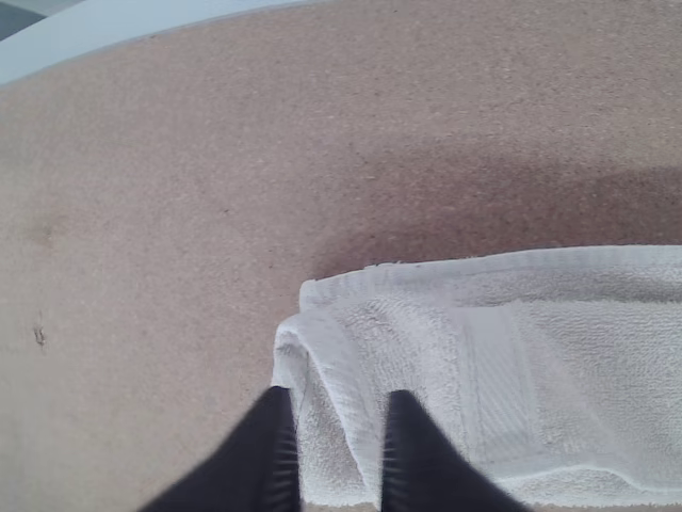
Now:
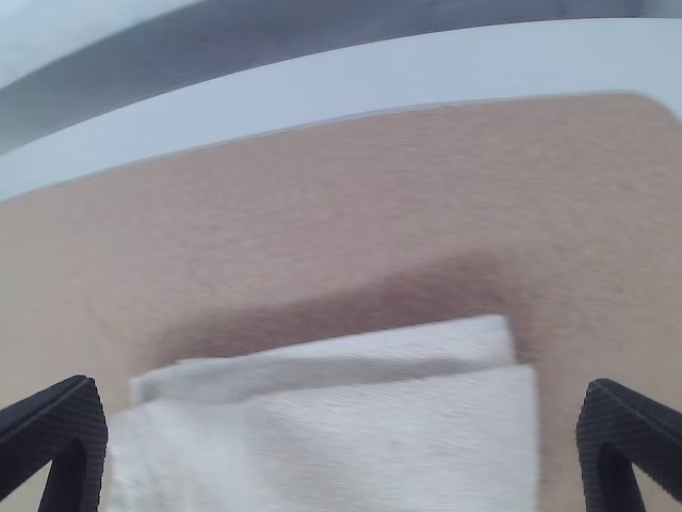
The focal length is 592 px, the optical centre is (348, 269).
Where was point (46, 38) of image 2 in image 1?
out of view
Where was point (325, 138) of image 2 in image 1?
[520, 5]
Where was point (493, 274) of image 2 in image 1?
out of view
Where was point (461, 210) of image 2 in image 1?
[675, 114]
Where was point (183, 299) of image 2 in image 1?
[339, 181]
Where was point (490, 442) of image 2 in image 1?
out of view
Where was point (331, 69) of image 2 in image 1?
out of view
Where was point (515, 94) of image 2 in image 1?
out of view
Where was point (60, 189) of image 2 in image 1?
[158, 44]
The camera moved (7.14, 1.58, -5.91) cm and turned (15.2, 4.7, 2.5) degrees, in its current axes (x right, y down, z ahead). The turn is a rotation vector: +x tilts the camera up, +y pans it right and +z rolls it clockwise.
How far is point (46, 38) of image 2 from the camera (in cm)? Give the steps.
Same point in image 1: out of view, so can't triangulate
Estimated depth ≈ 36.7 cm
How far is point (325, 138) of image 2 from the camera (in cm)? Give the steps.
Same point in image 1: (520, 5)
Lens distortion: too large to triangulate
Estimated depth ≈ 33.8 cm
